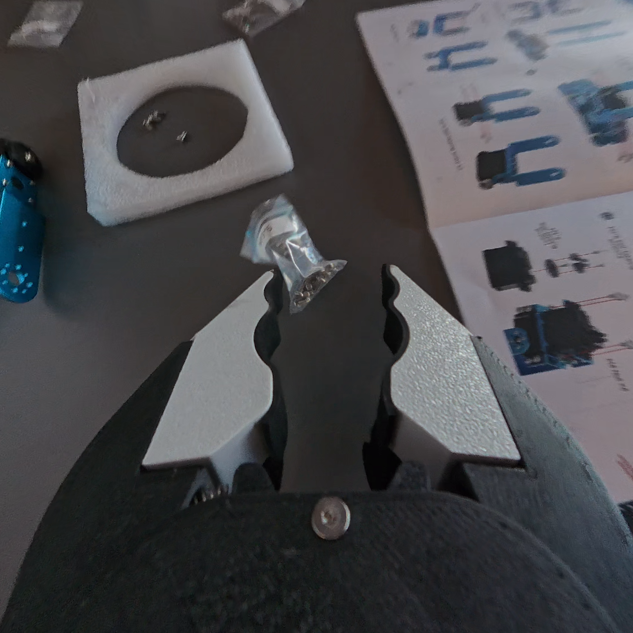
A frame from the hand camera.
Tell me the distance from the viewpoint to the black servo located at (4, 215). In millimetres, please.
172 mm.
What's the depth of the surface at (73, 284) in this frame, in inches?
7.2 in.
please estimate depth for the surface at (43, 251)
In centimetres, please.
19.1 cm.
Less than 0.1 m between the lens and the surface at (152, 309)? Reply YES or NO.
NO.
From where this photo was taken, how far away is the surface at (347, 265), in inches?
6.7 in.
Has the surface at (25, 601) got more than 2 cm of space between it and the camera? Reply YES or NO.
YES.
